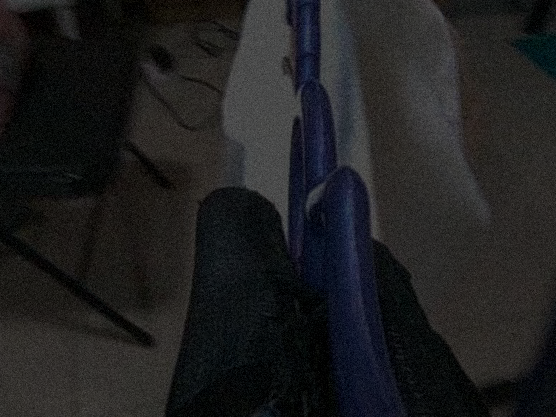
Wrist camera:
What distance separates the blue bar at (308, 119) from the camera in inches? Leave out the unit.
4.0

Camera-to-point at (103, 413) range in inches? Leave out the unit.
35.1

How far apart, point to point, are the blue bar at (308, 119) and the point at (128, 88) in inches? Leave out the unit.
33.8

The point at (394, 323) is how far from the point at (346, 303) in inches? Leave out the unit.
0.3

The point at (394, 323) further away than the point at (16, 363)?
no

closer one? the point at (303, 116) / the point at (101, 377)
point at (303, 116)

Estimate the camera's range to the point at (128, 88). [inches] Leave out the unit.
35.7

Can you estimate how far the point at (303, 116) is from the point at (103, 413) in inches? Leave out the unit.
35.5

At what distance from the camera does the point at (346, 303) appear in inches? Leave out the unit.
2.5

